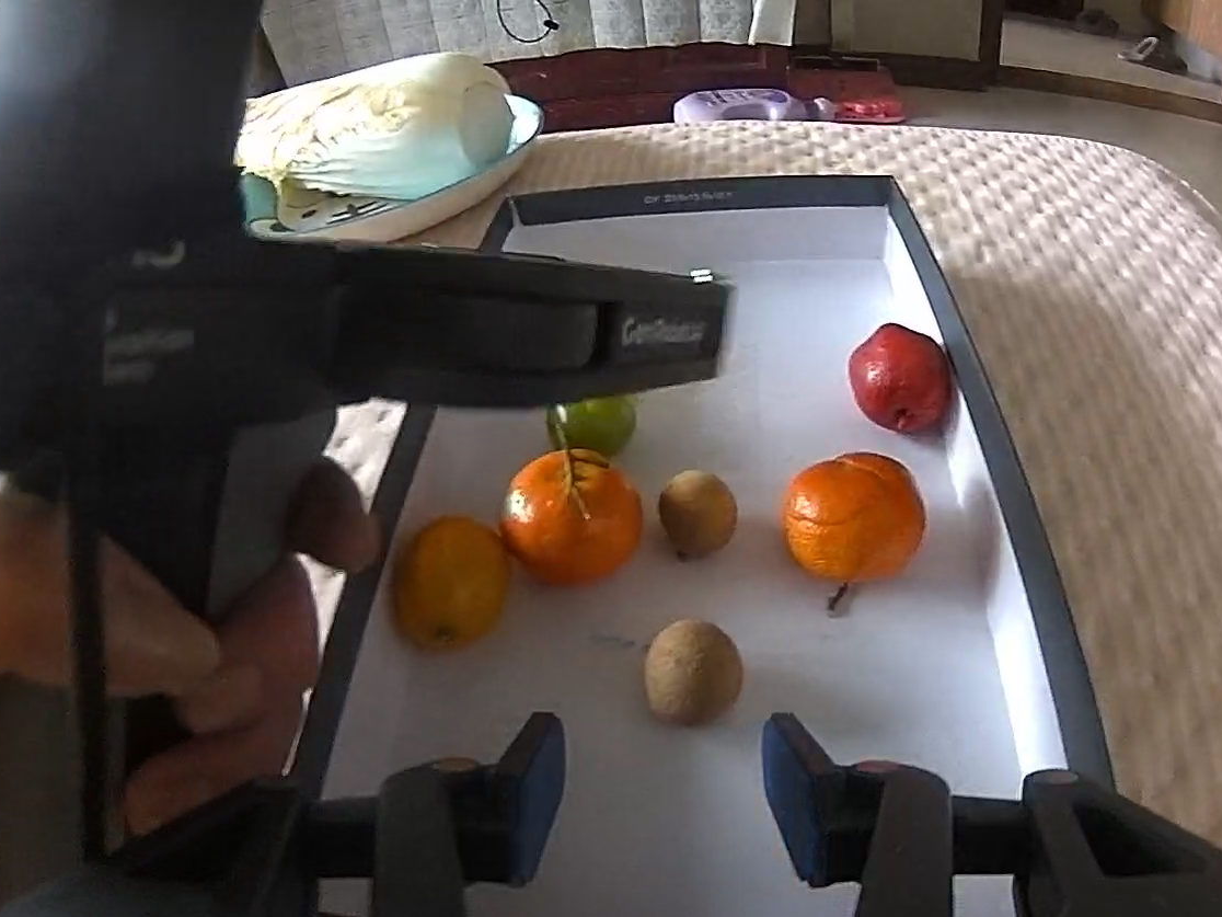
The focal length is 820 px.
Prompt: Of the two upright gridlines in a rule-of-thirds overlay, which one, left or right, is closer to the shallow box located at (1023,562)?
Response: Right.

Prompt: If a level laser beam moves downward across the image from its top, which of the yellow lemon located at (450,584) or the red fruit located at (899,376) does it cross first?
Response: The red fruit.

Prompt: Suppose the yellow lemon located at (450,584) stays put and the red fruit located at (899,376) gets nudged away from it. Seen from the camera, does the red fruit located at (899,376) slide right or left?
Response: Right.

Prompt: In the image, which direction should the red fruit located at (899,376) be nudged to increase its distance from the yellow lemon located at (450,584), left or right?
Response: Right.

